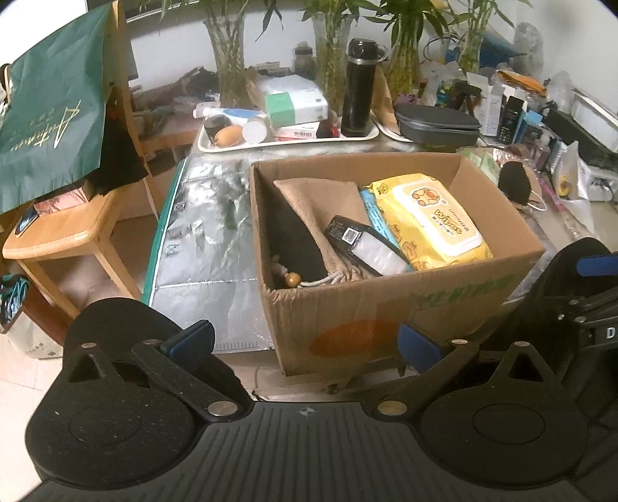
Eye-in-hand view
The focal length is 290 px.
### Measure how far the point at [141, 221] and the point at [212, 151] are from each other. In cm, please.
The distance is about 74.3 cm.

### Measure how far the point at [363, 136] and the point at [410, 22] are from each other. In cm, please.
The distance is about 38.3 cm.

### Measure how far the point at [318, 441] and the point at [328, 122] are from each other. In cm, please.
The distance is about 68.8 cm.

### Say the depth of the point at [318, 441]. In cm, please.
Somewhere near 5.0 cm.

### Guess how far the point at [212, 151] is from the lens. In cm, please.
I'd say 57.8 cm.

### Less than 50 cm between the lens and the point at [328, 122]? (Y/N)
N

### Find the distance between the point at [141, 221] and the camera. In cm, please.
I'd say 110.3 cm.

